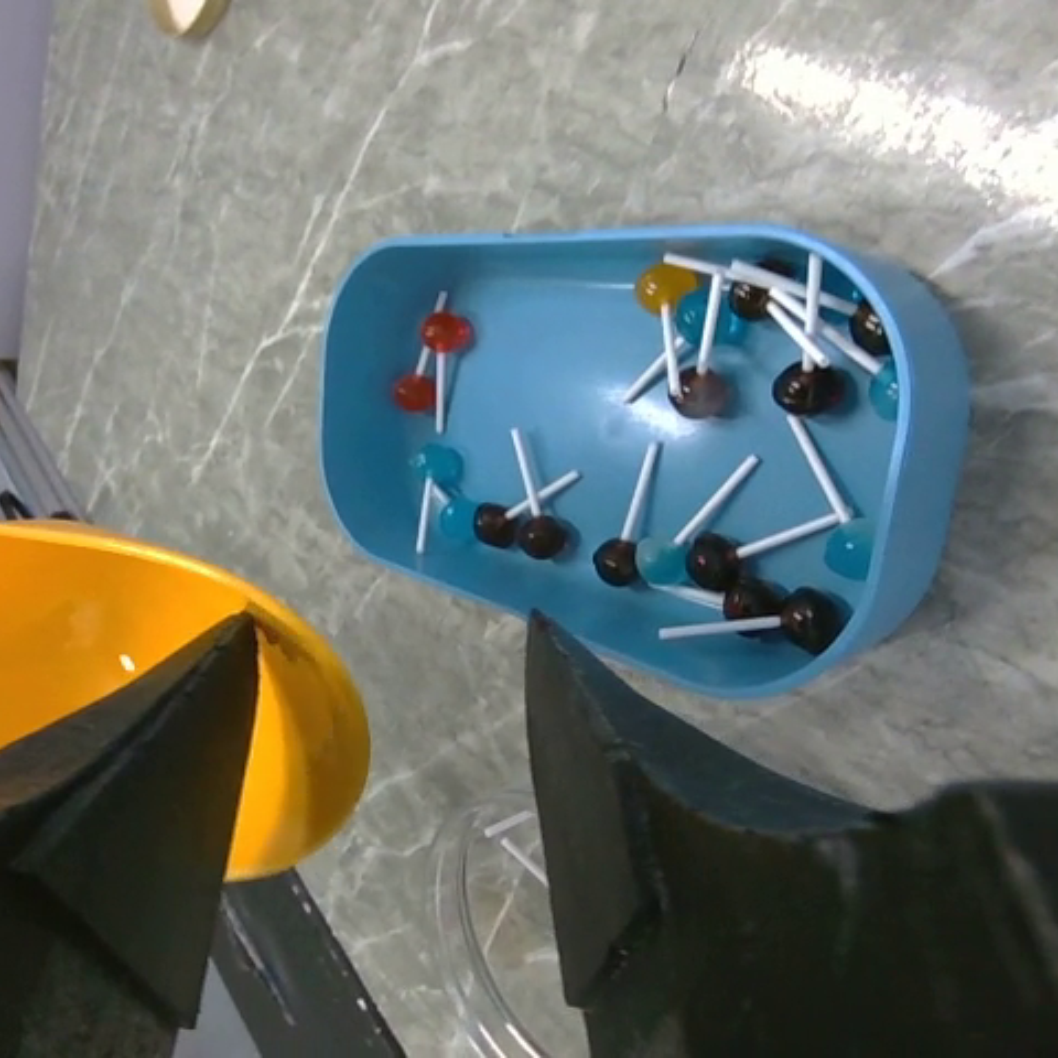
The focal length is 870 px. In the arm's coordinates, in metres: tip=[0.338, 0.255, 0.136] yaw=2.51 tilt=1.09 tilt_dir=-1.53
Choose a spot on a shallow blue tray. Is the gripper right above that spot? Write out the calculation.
Shallow blue tray: pixel (563, 342)
Where the gripper would land: (388, 632)
Gap right in the picture: about -0.063 m (measured in the arm's xy plane; from this camera angle, the point appears right of the landing spot)
Gap up in the picture: about 0.061 m
Picture right, in the arm's axes = (cos(yaw), sin(yaw)) = (cos(2.51), sin(2.51)) = (-0.807, 0.590)
Picture up, in the arm's axes = (-sin(yaw), cos(yaw)) = (-0.590, -0.807)
Move = gap right * picture right + gap up * picture up = -0.063 * (-0.807, 0.590) + 0.061 * (-0.590, -0.807) = (0.015, -0.086) m
Target = tip + move = (0.338, 0.255) + (0.015, -0.086) = (0.353, 0.169) m
Length of the move = sqrt(0.015^2 + (-0.086)^2) = 0.087 m
Lined up (within 0.02 m)? 0.087 >= 0.02, so no
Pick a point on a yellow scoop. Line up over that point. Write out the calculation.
Yellow scoop: pixel (14, 622)
Where the gripper would land: (388, 632)
Gap right in the picture: about -0.075 m
Gap up in the picture: about -0.006 m
Picture right, in the arm's axes = (cos(yaw), sin(yaw)) = (cos(2.51), sin(2.51)) = (-0.807, 0.590)
Picture up, in the arm's axes = (-sin(yaw), cos(yaw)) = (-0.590, -0.807)
Move = gap right * picture right + gap up * picture up = -0.075 * (-0.807, 0.590) + (-0.006) * (-0.590, -0.807) = (0.064, -0.039) m
Target = tip + move = (0.338, 0.255) + (0.064, -0.039) = (0.402, 0.216) m
Length of the move = sqrt(0.064^2 + (-0.039)^2) = 0.075 m
Lined up before the move (within 0.02 m)? 0.075 >= 0.02, so no
